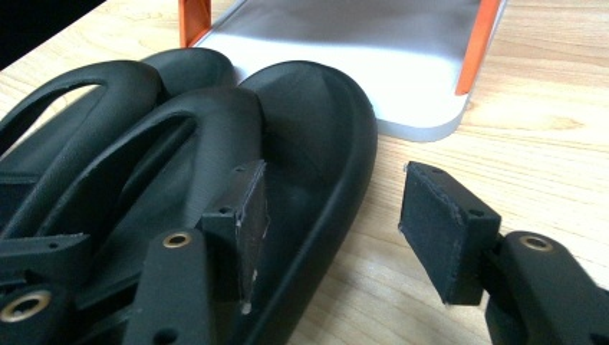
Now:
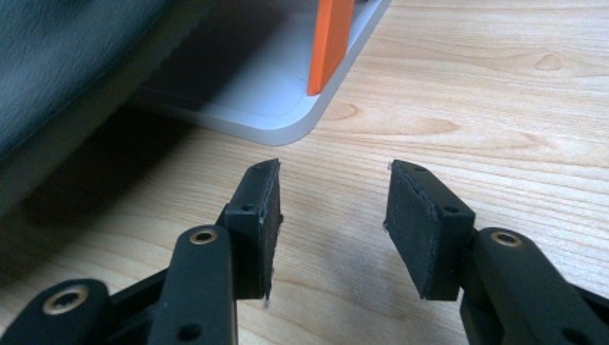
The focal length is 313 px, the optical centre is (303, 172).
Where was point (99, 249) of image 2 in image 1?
hidden
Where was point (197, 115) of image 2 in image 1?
hidden
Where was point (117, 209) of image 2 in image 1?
hidden
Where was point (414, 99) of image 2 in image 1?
[533, 97]
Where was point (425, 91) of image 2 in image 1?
[545, 89]
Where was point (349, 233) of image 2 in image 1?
hidden
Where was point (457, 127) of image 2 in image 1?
[581, 125]
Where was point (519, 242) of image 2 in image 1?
on the gripper
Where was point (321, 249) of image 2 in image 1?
hidden
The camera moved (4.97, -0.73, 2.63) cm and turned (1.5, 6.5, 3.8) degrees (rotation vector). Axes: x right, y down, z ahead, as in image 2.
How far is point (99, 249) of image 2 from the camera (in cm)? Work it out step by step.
In image 1: hidden, so can't triangulate
Depth ≈ 14.7 cm
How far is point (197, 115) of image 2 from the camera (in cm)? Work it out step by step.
In image 1: hidden, so can't triangulate
Depth ≈ 18.1 cm
